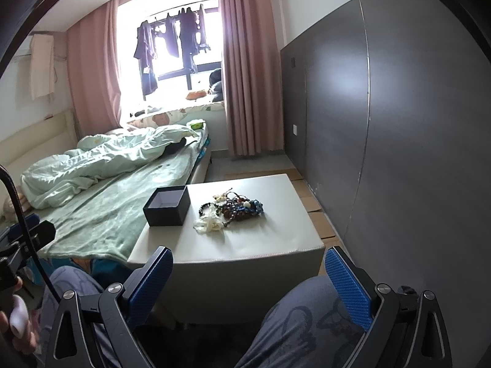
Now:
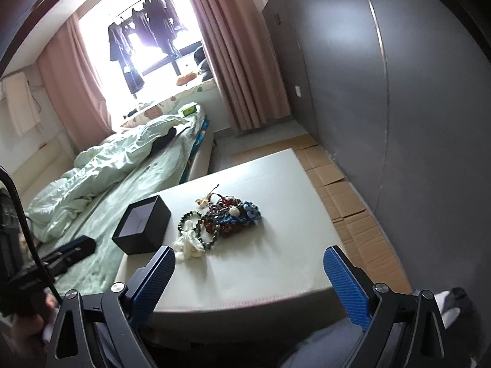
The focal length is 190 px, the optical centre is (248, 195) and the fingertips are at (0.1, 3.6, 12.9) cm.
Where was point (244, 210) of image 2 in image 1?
[254, 204]
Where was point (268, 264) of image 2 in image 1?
[270, 237]
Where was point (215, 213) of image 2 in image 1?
[232, 204]
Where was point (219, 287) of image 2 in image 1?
[235, 248]
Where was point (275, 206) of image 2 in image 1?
[273, 207]
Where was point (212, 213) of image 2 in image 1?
[229, 204]
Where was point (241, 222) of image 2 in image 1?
[251, 212]
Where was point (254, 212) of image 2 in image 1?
[260, 207]
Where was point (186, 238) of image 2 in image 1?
[209, 217]
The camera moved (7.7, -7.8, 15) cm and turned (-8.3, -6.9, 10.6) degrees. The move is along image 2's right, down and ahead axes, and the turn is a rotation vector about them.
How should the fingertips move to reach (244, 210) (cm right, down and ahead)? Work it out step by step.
In image 1: (254, 204)
Lens distortion: small
With the camera's turn undone = (254, 204) rotated by (8.3, 6.9, -10.6) degrees = (276, 173)
Disparity in y = 173 − 210 = -37 px
Pixels from centre = 173 − 195 = -22 px
Depth = (focal length × move down − pixels from centre × move ahead) / disparity = (190 × (-7.8) − (-22) × 15) / (-37) = (-1482 − (-330)) / (-37) = -1152 / (-37) = 31.1 cm
Right of the camera = (x − centre x) × depth / focal length = (244 − 248) × 31.1 / 190 = -0.7 cm
Down from the camera = (y − centre y) × depth / focal length = (210 − 195) × 31.1 / 190 = 2.5 cm
From the fingertips = (right, down, depth) − fingertips = (-0.7, 2.5, 31.1) − (0.1, 3.6, 12.9) = (-0.8, -1.1, 18.2) cm
If I closed now, would that point be between the fingertips? no
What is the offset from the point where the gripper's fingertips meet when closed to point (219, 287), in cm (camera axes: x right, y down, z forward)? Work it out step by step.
In image 1: (235, 248)
Lens distortion: too large to triangulate
Depth by eye ≈ 24.6 cm
Right of the camera ≈ -4.1 cm
Down from the camera ≈ 13.1 cm
From the fingertips = (right, down, depth) − fingertips = (-4.1, 13.1, 24.6) − (0.1, 3.6, 12.9) = (-4.2, 9.5, 11.7) cm
If I closed now, would that point be between the fingertips? no
